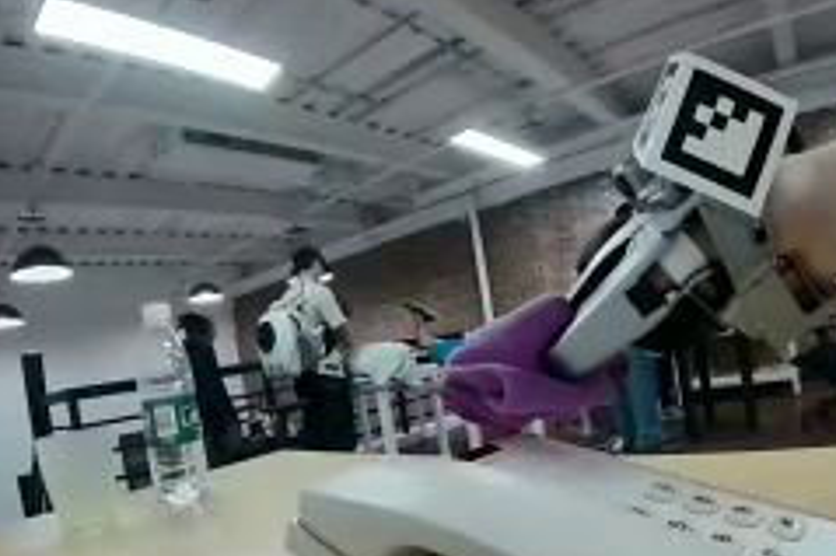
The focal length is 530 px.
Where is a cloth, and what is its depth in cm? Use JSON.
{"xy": [501, 382], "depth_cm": 29.6}
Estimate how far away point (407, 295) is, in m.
5.443
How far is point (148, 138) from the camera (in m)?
3.833
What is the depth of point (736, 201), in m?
0.236
